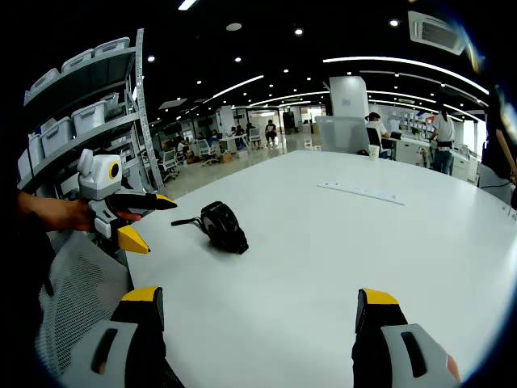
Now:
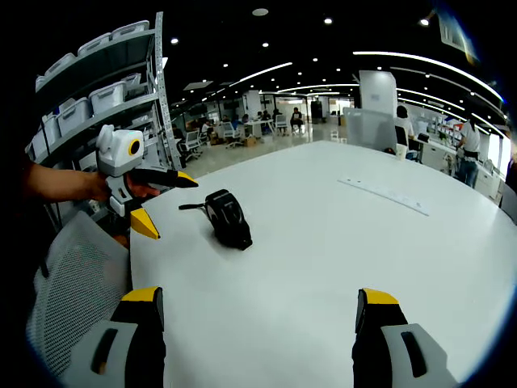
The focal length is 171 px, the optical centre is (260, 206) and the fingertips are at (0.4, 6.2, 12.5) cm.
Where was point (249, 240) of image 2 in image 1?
[245, 244]
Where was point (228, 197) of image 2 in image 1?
[223, 207]
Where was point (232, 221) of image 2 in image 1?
[229, 228]
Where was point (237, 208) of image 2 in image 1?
[233, 217]
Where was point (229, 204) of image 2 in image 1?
[225, 213]
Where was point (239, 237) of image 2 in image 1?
[236, 242]
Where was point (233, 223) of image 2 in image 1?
[230, 230]
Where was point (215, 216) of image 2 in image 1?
[212, 225]
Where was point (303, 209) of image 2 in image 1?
[289, 214]
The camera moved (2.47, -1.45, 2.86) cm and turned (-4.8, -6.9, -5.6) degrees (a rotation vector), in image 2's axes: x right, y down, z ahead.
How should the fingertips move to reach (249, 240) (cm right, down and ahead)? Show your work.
Same point in image 1: (245, 244)
Lens distortion: small
Without the rotation = (245, 244) rotated by (4.8, 6.9, 5.6) degrees = (263, 228)
Disparity in x = 263 − 249 = 14 px
Pixels from centre = 263 − 260 = 3 px
Depth = (focal length × move right − pixels from centre × move ahead) / disparity = (171 × 2.47 − 3 × 2.86) / 14 = (422.37 − 8.58) / 14 = 413.79 / 14 = 29.6 cm
Right of the camera ≈ -2.0 cm
Down from the camera ≈ 6.0 cm
From the fingertips = (right, down, depth) − fingertips = (-2.0, 6.0, 29.6) − (0.4, 6.2, 12.5) = (-2.4, -0.2, 17.1) cm
Would closing now pinch that exact spot? no
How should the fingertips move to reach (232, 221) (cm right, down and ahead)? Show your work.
Same point in image 1: (229, 228)
Lens distortion: small
Without the rotation = (229, 228) rotated by (4.8, 6.9, 5.6) degrees = (249, 211)
Disparity in x = 249 − 232 = 17 px
Pixels from centre = 249 − 260 = -11 px
Depth = (focal length × move right − pixels from centre × move ahead) / disparity = (171 × 2.47 − (-11) × 2.86) / 17 = (422.37 − (-31.46)) / 17 = 453.83 / 17 = 26.7 cm
Right of the camera = (x − centre x) × depth / focal length = (232 − 260) × 26.7 / 171 = -4.4 cm
Down from the camera = (y − centre y) × depth / focal length = (221 − 206) × 26.7 / 171 = 2.3 cm
From the fingertips = (right, down, depth) − fingertips = (-4.4, 2.3, 26.7) − (0.4, 6.2, 12.5) = (-4.8, -3.9, 14.2) cm
Would closing now pinch that exact spot? no
